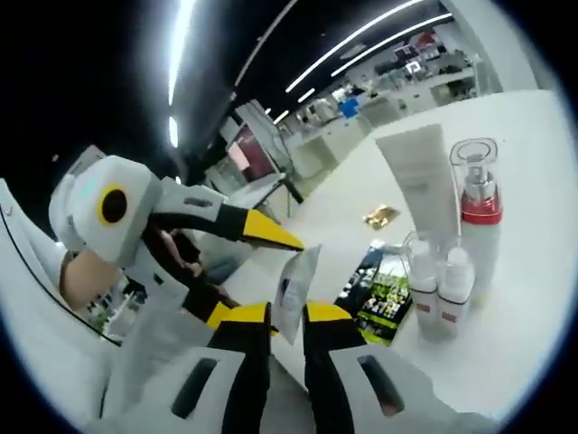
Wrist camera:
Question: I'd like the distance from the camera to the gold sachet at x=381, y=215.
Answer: The depth is 36.3 cm.

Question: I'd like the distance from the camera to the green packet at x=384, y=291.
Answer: The depth is 22.1 cm.

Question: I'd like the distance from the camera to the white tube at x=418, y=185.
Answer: The depth is 12.5 cm.

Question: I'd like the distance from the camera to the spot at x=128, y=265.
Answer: The depth is 11.4 cm.

